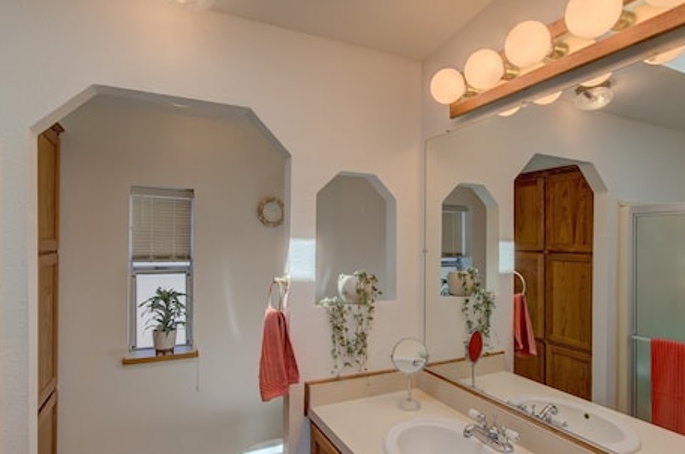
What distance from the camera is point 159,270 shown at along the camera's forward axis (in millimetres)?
2608

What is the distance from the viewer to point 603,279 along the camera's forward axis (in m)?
1.21

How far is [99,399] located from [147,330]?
1.49ft

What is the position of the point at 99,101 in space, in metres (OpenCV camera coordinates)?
(-1.41, -0.73, 2.41)

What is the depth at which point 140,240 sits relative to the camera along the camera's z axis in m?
2.58

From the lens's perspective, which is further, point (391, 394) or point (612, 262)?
point (391, 394)

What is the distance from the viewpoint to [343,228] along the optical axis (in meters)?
3.03

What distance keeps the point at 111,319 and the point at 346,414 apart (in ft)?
5.22

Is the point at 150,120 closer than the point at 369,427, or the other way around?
the point at 369,427

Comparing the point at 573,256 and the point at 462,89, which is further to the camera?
the point at 462,89

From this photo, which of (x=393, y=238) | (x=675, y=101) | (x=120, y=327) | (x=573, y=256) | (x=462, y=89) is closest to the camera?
(x=675, y=101)

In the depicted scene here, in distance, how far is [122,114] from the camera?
2.46m

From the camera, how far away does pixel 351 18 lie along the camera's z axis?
1.67 metres

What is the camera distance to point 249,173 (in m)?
2.76

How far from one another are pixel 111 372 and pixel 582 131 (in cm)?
267

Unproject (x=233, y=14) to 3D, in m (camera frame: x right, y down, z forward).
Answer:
(-0.44, -0.85, 1.66)

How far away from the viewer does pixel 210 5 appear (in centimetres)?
147

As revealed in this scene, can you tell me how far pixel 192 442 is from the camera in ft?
8.29

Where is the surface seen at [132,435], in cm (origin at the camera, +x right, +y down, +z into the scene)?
(-126, 126, 239)

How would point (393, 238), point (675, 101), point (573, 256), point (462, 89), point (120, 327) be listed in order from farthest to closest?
point (120, 327) → point (393, 238) → point (462, 89) → point (573, 256) → point (675, 101)

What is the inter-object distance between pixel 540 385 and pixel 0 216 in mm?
1932

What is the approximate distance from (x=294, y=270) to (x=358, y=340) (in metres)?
0.45

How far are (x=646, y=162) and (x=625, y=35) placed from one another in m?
0.35
